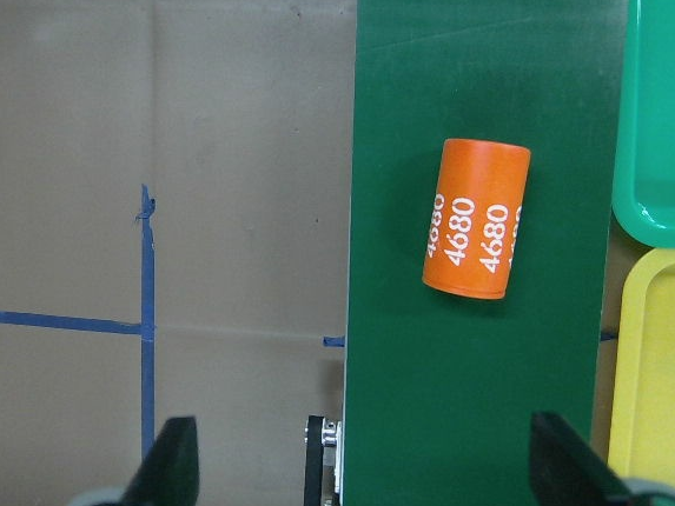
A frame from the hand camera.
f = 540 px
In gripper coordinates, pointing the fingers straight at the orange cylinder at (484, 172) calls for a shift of 7.4 cm right and 7.7 cm up.
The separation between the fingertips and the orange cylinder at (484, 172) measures 17.2 cm.
